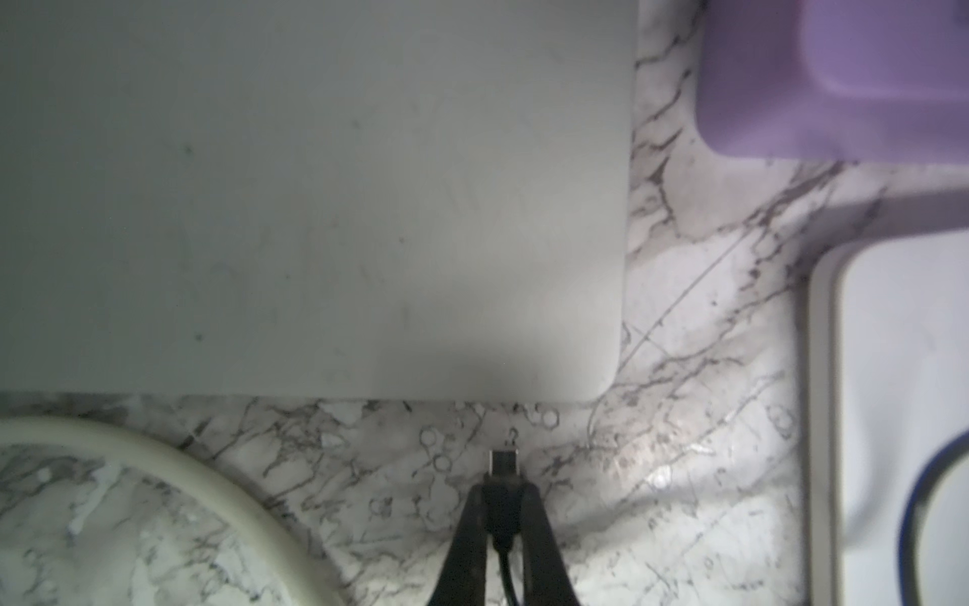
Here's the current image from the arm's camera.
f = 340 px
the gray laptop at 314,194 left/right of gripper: left
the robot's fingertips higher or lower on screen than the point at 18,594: higher
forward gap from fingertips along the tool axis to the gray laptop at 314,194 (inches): 0.5
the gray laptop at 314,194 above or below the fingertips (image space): above
